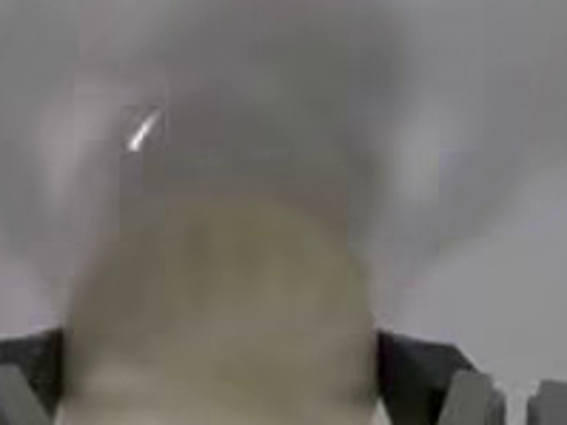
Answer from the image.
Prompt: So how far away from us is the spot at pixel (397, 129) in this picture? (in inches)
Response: Estimated at 10.2 in.

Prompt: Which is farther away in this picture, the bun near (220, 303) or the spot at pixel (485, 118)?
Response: The farther one is the spot at pixel (485, 118).

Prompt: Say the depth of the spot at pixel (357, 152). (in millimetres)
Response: 258 mm or so.

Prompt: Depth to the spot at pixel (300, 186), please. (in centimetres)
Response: It's about 25.8 cm away.

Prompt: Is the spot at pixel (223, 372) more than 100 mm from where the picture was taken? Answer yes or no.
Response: yes

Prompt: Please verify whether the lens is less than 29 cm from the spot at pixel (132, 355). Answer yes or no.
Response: yes

